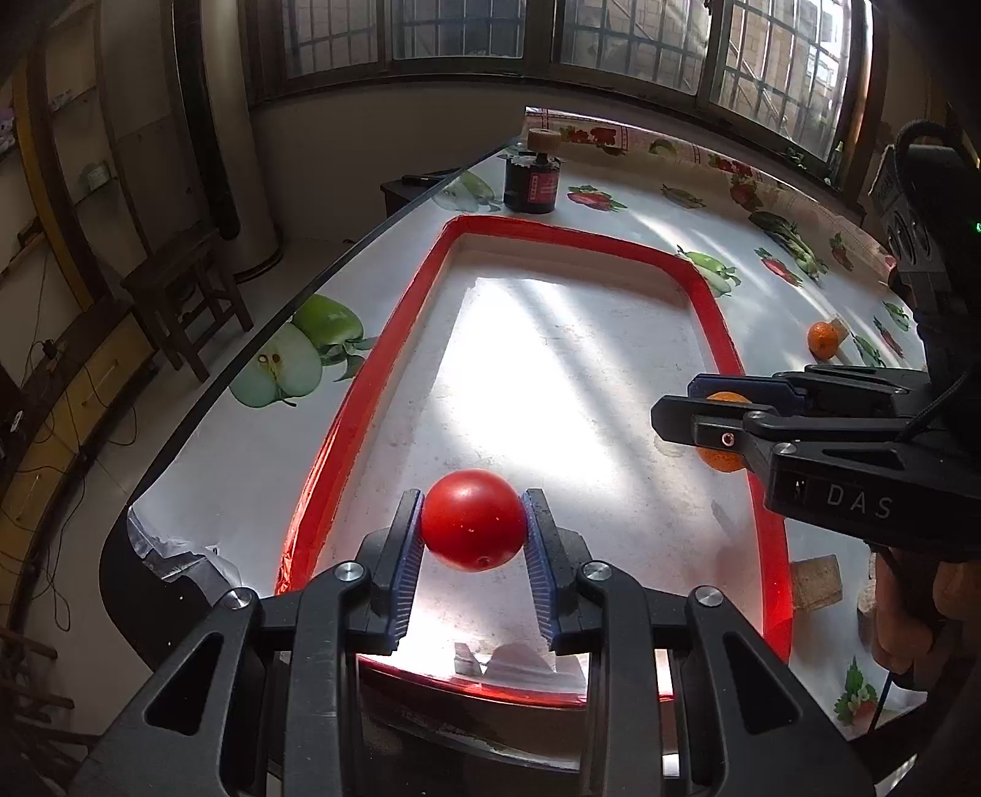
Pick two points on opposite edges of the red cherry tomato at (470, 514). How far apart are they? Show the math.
Real size ≈ 3.0 cm
Edge pixels: (458, 470), (485, 569)
Size in pixels = √((485 − 458)² + (569 − 470)²) = 103 px
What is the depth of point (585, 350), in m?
0.227
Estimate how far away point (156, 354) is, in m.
1.268
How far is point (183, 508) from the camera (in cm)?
13.4
